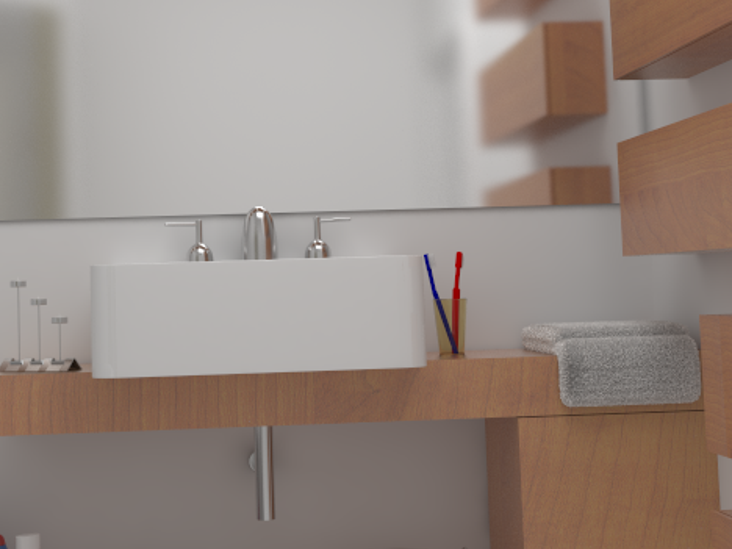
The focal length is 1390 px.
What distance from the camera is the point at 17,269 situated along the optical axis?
125 inches

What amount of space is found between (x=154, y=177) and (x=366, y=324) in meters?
0.77

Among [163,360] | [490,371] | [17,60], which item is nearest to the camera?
[163,360]

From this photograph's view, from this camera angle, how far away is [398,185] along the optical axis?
327 cm

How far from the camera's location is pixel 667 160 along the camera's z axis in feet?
8.87

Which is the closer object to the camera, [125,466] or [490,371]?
[490,371]

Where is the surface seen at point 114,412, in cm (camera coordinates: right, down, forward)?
(-51, 28, 284)

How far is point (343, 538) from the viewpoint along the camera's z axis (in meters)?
3.25

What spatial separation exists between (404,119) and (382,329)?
0.73m

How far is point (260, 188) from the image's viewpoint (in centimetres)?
323

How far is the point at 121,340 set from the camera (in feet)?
8.72

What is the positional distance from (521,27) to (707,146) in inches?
36.3

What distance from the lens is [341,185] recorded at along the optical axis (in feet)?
10.7

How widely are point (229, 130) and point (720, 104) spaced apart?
3.62 feet

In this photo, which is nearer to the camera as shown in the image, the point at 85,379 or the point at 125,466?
the point at 85,379

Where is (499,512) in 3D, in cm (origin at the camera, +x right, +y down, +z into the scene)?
(30, 53, 316)

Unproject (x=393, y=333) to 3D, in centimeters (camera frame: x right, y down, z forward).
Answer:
(5, 11, 272)

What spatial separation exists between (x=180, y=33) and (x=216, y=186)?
37cm

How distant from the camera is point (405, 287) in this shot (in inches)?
107

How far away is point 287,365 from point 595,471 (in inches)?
28.3

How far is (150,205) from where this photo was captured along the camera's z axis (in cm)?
320

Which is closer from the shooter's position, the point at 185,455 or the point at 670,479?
the point at 670,479

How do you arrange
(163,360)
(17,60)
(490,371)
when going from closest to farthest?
(163,360), (490,371), (17,60)
